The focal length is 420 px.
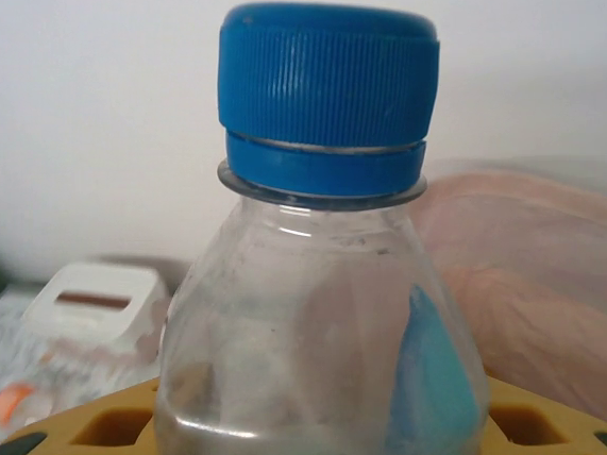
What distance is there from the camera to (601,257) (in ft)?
0.934

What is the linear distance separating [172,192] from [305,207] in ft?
1.815

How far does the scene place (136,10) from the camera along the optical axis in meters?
0.413

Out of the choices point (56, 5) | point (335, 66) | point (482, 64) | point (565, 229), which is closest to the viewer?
point (335, 66)

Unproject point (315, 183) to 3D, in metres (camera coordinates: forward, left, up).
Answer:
(0.059, -0.002, 0.006)

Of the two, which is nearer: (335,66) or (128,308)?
(335,66)

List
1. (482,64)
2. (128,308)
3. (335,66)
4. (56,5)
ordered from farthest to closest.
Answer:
(128,308)
(56,5)
(482,64)
(335,66)

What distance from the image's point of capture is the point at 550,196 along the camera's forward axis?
0.300 m

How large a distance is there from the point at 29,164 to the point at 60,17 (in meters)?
0.257

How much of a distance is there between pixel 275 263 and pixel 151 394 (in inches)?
1.45

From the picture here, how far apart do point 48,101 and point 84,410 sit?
0.555 meters

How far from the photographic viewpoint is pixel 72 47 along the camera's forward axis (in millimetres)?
457

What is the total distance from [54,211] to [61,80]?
0.267 m

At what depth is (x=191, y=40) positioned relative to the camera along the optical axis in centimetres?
41.9

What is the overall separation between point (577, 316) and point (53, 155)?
645 millimetres

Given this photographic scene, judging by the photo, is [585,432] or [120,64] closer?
[585,432]

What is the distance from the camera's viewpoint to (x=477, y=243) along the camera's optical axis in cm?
33.7

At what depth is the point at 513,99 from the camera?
0.384 metres

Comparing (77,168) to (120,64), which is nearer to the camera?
(120,64)

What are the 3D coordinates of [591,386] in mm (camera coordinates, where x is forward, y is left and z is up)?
(361, -257, -142)

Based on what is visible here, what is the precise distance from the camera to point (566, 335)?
0.351m

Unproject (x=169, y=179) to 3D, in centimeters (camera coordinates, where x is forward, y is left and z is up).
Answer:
(56.5, 17.9, 6.5)

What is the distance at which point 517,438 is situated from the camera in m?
0.071
